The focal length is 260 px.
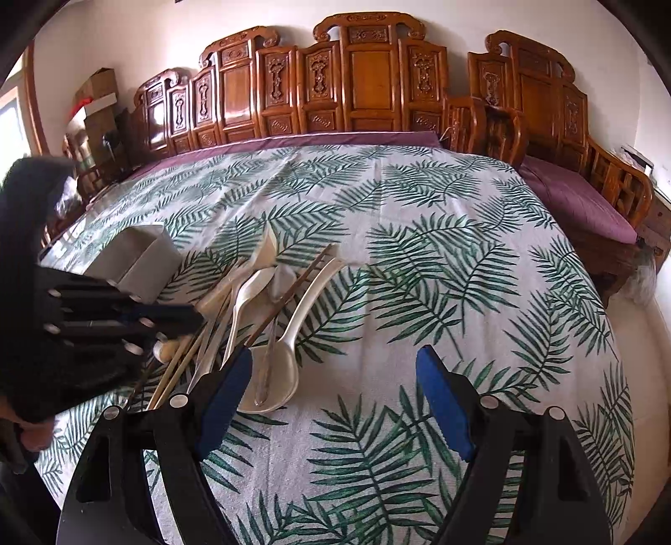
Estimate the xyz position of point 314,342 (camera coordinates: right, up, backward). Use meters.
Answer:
(-0.015, -0.047, -0.203)

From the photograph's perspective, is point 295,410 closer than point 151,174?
Yes

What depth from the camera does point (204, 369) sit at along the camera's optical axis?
0.184 meters

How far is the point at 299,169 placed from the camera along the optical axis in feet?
1.494

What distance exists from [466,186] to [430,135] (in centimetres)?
73.9

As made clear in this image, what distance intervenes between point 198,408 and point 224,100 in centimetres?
156.2

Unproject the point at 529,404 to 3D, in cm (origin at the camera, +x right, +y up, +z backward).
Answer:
(15.1, -9.4, -14.0)

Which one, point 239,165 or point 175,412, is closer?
point 175,412

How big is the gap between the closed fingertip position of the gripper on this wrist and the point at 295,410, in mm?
69

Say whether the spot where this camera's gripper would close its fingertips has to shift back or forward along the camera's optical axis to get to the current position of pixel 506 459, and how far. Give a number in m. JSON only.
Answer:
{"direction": "back", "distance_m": 0.085}

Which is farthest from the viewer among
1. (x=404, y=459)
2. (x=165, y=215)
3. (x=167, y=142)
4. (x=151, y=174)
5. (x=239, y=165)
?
(x=167, y=142)

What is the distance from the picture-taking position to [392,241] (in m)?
0.281

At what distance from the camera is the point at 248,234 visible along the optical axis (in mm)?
317

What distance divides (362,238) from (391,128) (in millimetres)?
1000

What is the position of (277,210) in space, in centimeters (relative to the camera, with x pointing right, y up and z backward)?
(-8.1, 10.5, -35.5)

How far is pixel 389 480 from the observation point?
0.409 ft

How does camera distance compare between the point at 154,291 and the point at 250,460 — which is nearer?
the point at 250,460

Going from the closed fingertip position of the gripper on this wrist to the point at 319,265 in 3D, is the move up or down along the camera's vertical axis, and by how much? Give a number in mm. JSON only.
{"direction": "up", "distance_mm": 54}

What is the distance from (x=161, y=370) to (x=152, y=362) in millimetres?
17

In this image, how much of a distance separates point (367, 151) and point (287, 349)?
0.463m

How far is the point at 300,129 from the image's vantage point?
1104mm

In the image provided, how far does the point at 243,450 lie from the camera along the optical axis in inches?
5.66

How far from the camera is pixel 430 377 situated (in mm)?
96

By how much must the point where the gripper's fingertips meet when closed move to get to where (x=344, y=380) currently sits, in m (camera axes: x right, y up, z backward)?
(0.007, -0.034, -0.049)

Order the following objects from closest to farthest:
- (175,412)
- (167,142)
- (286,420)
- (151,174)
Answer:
(175,412) → (286,420) → (151,174) → (167,142)

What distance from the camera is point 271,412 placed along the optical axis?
0.164 meters

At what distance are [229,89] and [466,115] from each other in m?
1.204
